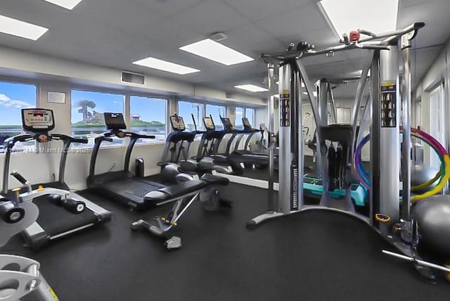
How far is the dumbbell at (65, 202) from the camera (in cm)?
176.6
